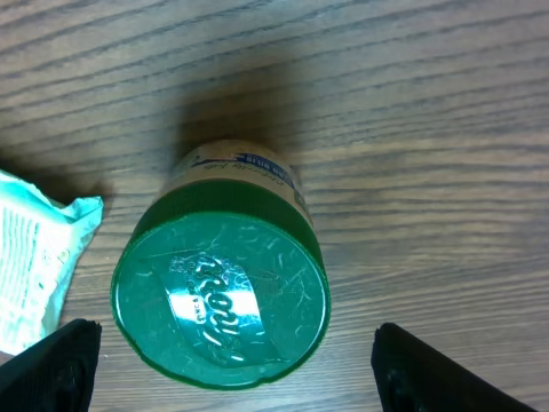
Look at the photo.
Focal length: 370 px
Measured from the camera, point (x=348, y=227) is nineteen centimetres away.
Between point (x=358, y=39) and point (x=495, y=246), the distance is thirteen centimetres.
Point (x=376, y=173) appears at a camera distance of eighteen centimetres.
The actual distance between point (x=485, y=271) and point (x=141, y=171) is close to nineteen centimetres.
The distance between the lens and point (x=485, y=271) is twenty-one centimetres.
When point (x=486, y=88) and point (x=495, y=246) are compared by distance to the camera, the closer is point (x=486, y=88).
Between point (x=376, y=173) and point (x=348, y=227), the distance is three centimetres.
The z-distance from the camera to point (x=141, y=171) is eighteen centimetres.
